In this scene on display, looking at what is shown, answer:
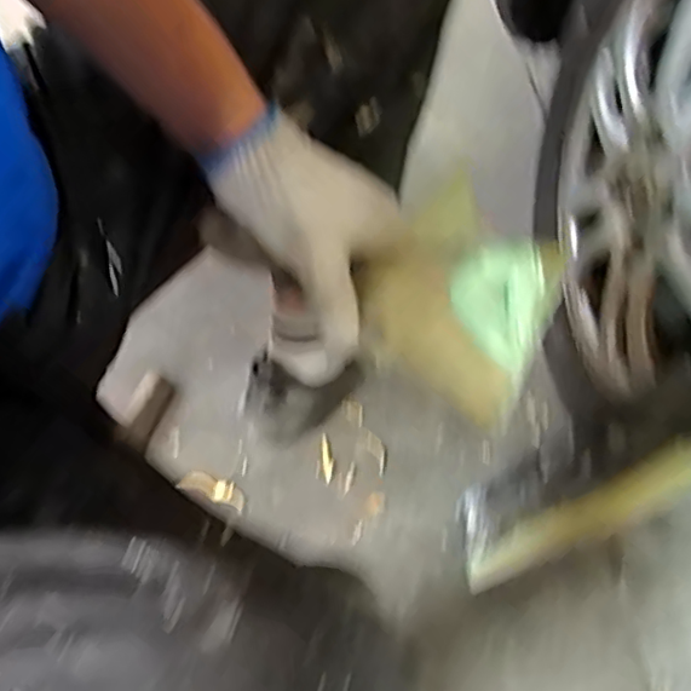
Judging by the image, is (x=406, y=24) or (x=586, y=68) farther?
(x=586, y=68)

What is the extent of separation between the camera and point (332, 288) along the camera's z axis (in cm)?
37.0

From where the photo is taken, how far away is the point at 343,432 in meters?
0.80

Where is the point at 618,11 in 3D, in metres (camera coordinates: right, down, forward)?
(0.264, -0.322, 0.673)

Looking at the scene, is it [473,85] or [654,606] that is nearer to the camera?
[654,606]

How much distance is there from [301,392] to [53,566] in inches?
19.74

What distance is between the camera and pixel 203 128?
0.37 m

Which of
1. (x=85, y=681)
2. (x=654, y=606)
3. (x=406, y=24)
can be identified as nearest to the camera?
(x=85, y=681)

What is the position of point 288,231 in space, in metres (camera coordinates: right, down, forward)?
(-0.030, -0.060, 0.362)

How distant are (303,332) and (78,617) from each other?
47.8 cm

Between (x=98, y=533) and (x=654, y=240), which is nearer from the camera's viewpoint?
(x=98, y=533)

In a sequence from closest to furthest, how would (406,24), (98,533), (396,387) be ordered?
(98,533) → (406,24) → (396,387)

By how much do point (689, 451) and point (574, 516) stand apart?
0.455ft

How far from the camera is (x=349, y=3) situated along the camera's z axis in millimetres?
460

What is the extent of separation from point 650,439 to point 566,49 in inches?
19.01

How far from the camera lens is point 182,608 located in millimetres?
214

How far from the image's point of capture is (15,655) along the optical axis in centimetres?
21.1

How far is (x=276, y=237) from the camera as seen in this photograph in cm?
36.7

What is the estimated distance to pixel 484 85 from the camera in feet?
3.93

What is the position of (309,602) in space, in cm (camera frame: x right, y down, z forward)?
(-1.2, 8.5, 22.5)

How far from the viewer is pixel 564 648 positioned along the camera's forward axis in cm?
69.8

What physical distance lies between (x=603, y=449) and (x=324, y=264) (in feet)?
1.10

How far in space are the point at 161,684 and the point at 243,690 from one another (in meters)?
0.02
